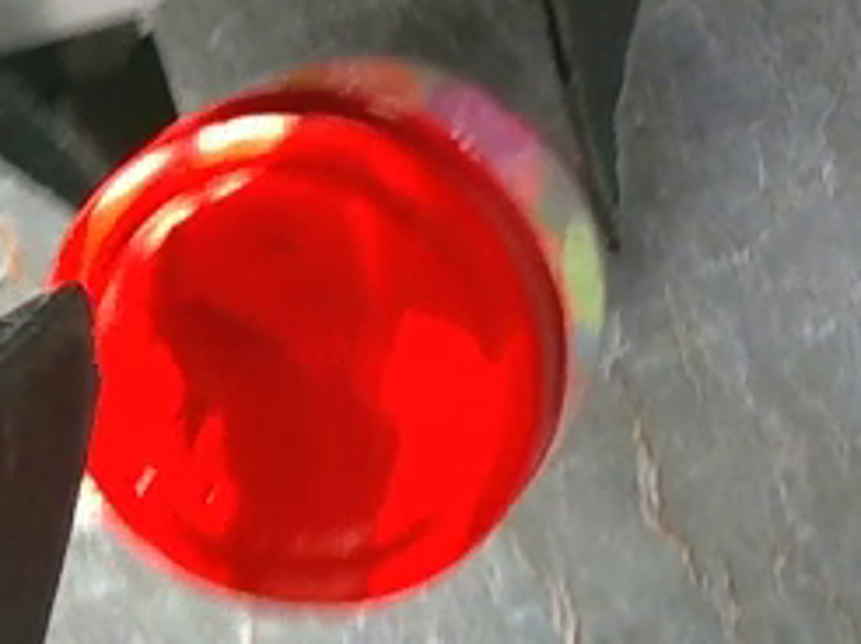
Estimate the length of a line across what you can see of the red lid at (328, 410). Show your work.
Actual size ≈ 6.2 cm
Edge pixels: (274, 89), (361, 599)
Size in the image = sqrt((361 - 274)^2 + (599 - 89)^2) = 517 px
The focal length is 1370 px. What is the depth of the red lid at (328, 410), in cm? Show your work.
Distance from the camera = focal length * actual size / size in the image = 1370 * 6.2 / 517 = 16.4 cm
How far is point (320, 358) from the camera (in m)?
0.161
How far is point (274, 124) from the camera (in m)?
0.163
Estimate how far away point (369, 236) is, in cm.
16.0
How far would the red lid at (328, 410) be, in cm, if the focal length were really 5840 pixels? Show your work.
Distance from the camera = focal length * actual size / size in the image = 5840 * 6.2 / 517 = 70.0 cm
